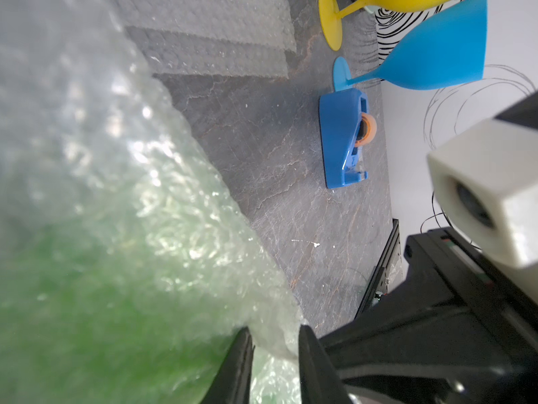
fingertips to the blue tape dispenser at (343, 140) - 25 centimeters
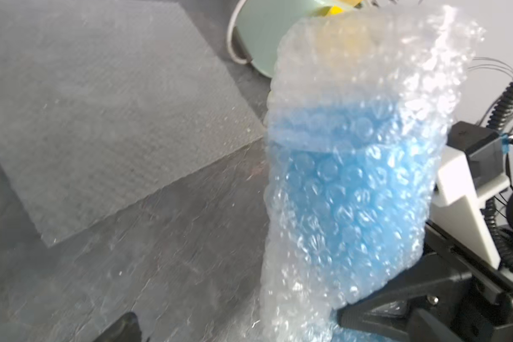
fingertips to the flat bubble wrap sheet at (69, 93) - 31 centimeters
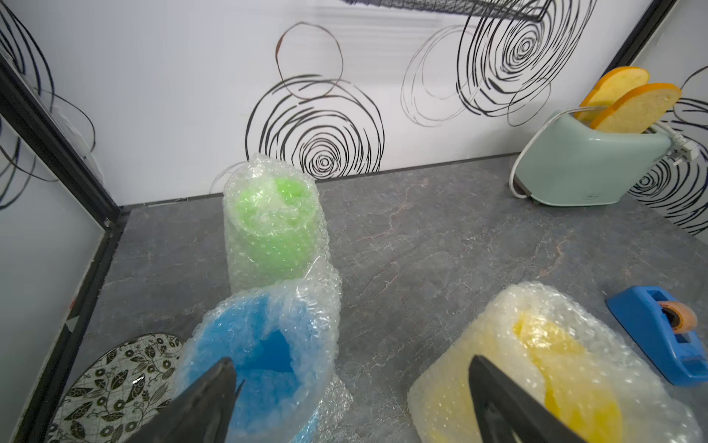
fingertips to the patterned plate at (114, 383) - 30 centimeters
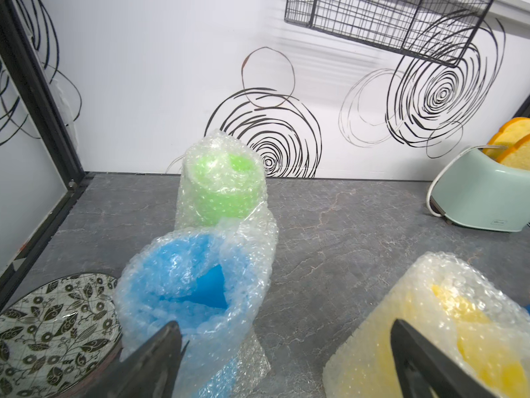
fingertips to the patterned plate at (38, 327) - 29 centimeters
